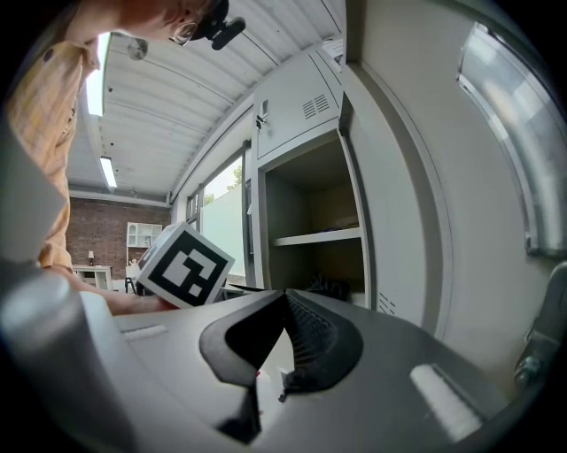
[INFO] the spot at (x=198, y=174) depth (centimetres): 232.5
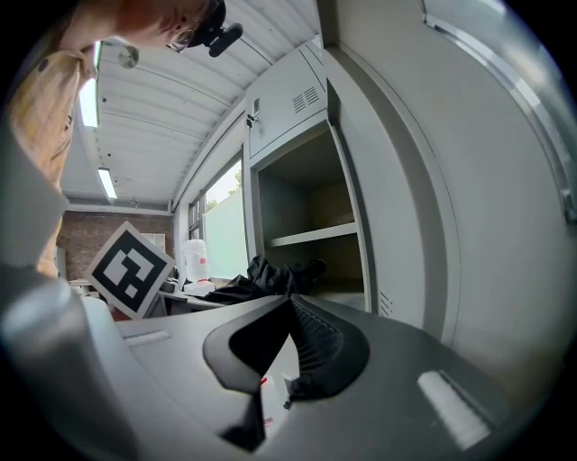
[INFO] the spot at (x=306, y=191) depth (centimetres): 63.8
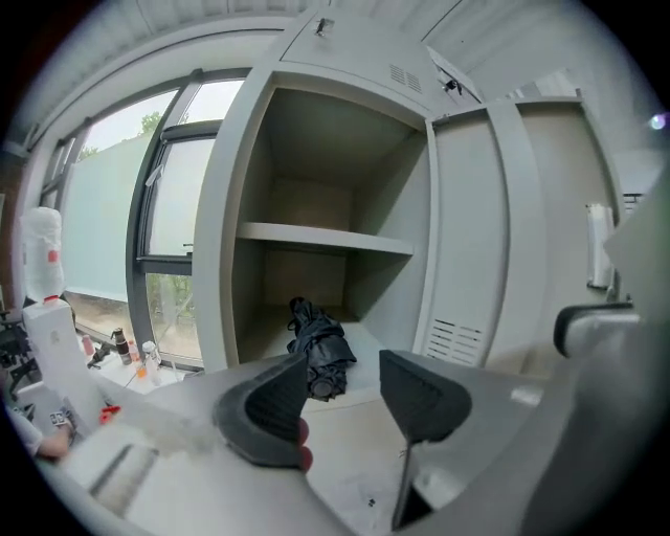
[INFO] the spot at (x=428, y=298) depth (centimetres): 19.3
